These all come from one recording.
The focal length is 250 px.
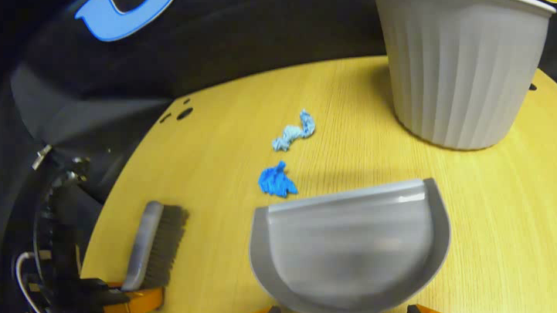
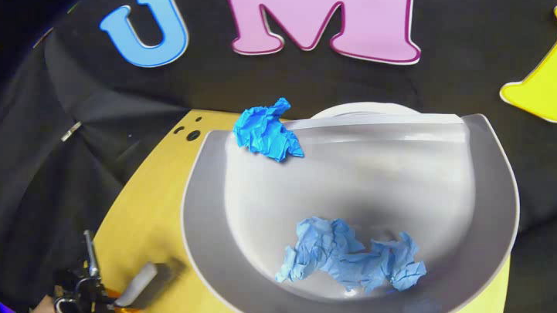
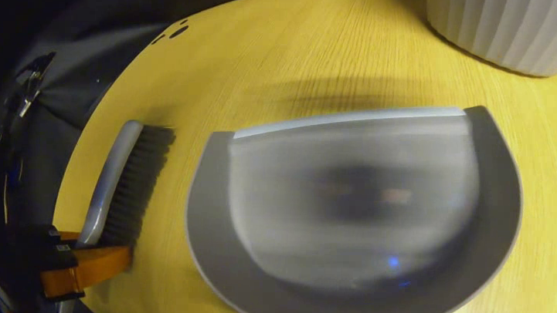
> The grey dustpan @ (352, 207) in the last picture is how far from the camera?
0.141 m
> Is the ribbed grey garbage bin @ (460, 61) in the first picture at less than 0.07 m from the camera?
no
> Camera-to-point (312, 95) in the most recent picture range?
0.228 m
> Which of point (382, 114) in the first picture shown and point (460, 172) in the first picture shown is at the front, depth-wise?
point (460, 172) in the first picture shown
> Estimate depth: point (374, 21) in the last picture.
0.263 m
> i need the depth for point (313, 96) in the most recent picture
0.226 m
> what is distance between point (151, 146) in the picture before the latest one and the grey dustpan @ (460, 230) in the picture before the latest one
1.105 m
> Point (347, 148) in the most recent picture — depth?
0.158 m
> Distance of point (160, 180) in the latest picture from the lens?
0.258 m
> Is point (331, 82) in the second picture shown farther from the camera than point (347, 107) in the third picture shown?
yes
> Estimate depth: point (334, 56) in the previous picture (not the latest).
0.379 m
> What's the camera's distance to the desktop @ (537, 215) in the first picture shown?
0.142 m
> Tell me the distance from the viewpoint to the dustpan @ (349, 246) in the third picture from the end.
0.214 m
